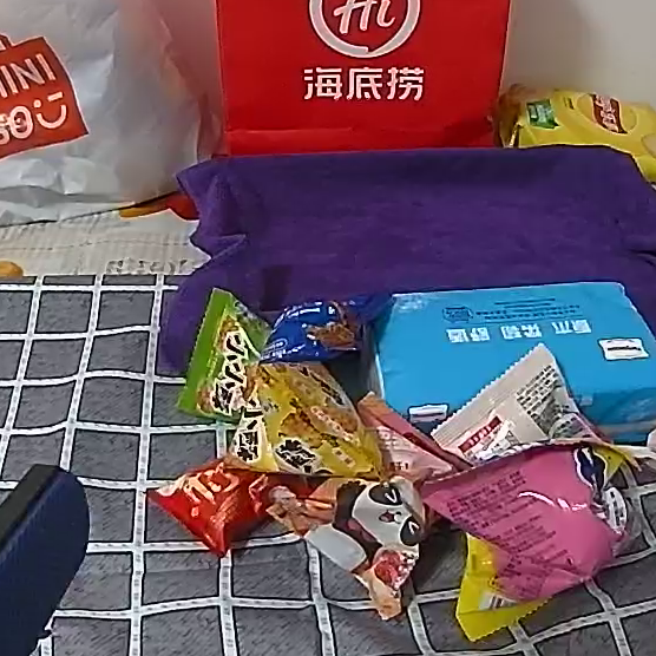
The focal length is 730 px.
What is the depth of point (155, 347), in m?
0.427
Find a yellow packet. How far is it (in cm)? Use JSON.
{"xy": [532, 119], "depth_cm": 63.4}
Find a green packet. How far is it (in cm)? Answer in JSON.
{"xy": [230, 342], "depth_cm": 37.5}
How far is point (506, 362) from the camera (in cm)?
35.5
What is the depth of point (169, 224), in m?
0.550
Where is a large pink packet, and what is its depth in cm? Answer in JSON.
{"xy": [552, 513], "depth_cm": 27.4}
